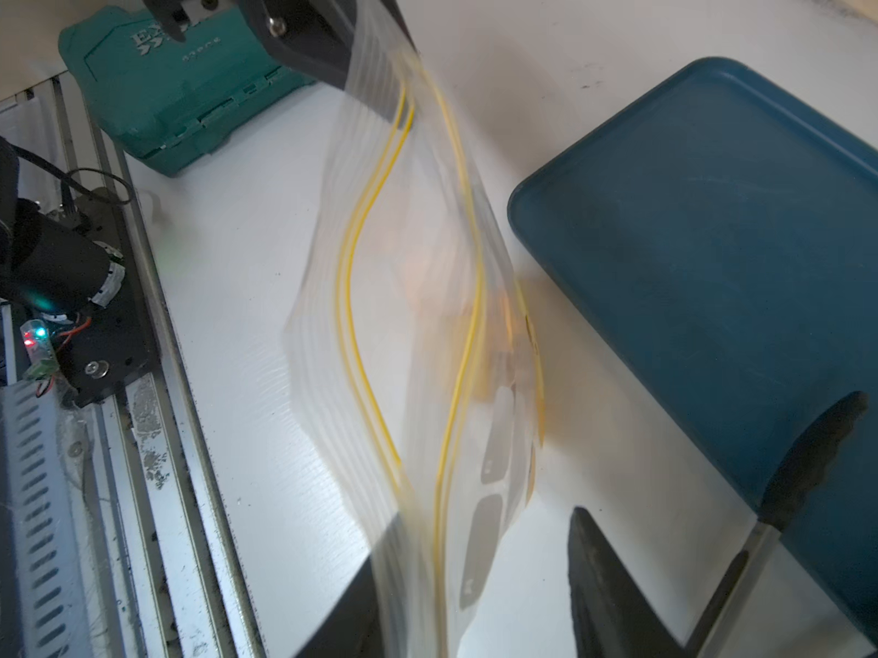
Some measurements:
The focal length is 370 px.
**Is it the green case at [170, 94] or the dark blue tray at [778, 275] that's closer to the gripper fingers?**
For the green case versus the dark blue tray, the item nearer the tool tip is the dark blue tray.

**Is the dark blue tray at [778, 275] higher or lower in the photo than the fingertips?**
The dark blue tray at [778, 275] is higher in the photo.

